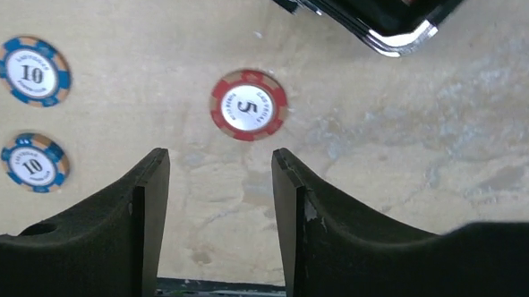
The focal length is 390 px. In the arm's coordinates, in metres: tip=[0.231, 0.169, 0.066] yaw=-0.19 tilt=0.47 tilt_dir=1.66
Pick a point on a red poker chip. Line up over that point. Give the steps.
Red poker chip: pixel (247, 100)
Spot straight below the gripper: (236, 100)
Gap right in the picture ≈ 0.005 m
Gap up in the picture ≈ 0.000 m
Picture right, in the arm's axes = (cos(yaw), sin(yaw)) = (cos(-0.19), sin(-0.19)) = (0.982, -0.189)
Picture up, in the arm's axes = (-sin(yaw), cos(yaw)) = (0.189, 0.982)
Move = gap right × picture right + gap up × picture up = 0.005 × (0.982, -0.189) + 0.000 × (0.189, 0.982) = (0.005, -0.001) m
Goal = tip + move = (0.231, 0.169) + (0.005, -0.001) = (0.236, 0.168) m
Length of the move = √(0.005² + (-0.001)²) = 0.005 m
Already lined up (within 0.02 m)? 0.005 < 0.02, so yes
